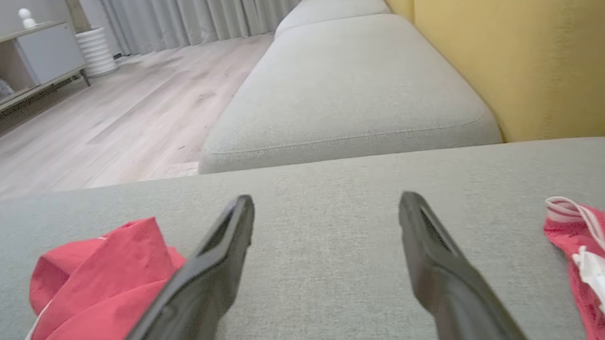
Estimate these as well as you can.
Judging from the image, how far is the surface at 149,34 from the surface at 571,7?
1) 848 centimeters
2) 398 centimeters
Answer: 2
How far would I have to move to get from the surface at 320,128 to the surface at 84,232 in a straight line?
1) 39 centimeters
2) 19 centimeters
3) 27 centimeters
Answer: 1
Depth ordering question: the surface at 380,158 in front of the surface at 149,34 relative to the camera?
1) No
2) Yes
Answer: 2
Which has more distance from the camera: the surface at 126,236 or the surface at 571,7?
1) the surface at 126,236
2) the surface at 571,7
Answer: 2
